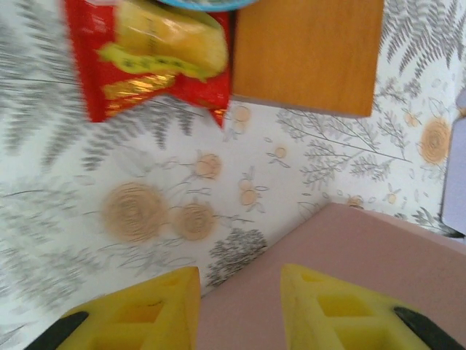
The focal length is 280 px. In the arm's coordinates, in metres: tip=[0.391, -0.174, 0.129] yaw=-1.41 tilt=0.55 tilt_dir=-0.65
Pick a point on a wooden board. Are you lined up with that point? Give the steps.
Wooden board: pixel (306, 54)
Spot straight below the gripper: (175, 214)
Offset right in the picture ≈ 0.090 m
Offset up in the picture ≈ 0.108 m
Picture right, in the arm's axes = (cos(yaw), sin(yaw)) = (cos(-1.41), sin(-1.41)) = (0.160, -0.987)
Picture up, in the arm's axes = (-sin(yaw), cos(yaw)) = (0.987, 0.160)
Move = offset right × picture right + offset up × picture up = 0.090 × (0.160, -0.987) + 0.108 × (0.987, 0.160) = (0.121, -0.072) m
Goal = tip + move = (0.391, -0.174) + (0.121, -0.072) = (0.512, -0.246) m
Length of the move = √(0.121² + (-0.072)²) = 0.141 m
Lined up (within 0.02 m)? 0.141 ≥ 0.02, so no
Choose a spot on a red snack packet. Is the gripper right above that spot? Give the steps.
Red snack packet: pixel (132, 57)
Spot straight below the gripper: (175, 214)
Offset right in the picture ≈ -0.026 m
Offset up in the picture ≈ 0.090 m
Picture right, in the arm's axes = (cos(yaw), sin(yaw)) = (cos(-1.41), sin(-1.41)) = (0.160, -0.987)
Picture up, in the arm's axes = (-sin(yaw), cos(yaw)) = (0.987, 0.160)
Move = offset right × picture right + offset up × picture up = -0.026 × (0.160, -0.987) + 0.090 × (0.987, 0.160) = (0.085, 0.040) m
Goal = tip + move = (0.391, -0.174) + (0.085, 0.040) = (0.476, -0.134) m
Length of the move = √(0.085² + 0.040²) = 0.094 m
Lined up (within 0.02 m)? 0.094 ≥ 0.02, so no
